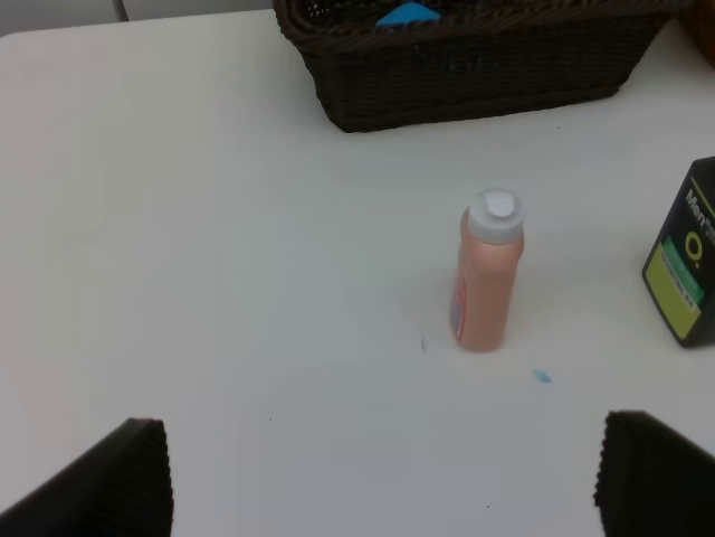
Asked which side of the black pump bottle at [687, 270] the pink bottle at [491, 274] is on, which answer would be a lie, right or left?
Right

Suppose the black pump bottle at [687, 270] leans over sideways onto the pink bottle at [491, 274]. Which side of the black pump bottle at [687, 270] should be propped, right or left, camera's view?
Left

